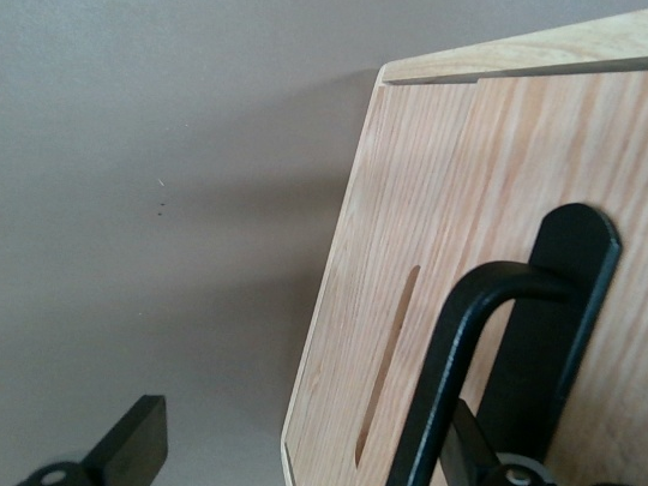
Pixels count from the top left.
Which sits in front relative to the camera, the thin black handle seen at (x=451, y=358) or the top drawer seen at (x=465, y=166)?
the thin black handle

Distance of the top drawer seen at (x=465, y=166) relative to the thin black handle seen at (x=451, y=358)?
10.4 centimetres

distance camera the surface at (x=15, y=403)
36.0 centimetres

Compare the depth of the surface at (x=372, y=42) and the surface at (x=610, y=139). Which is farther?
the surface at (x=372, y=42)

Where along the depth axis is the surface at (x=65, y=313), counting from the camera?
34.9 centimetres

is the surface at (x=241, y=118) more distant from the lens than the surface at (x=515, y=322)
yep

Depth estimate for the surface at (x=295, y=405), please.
39.8 centimetres

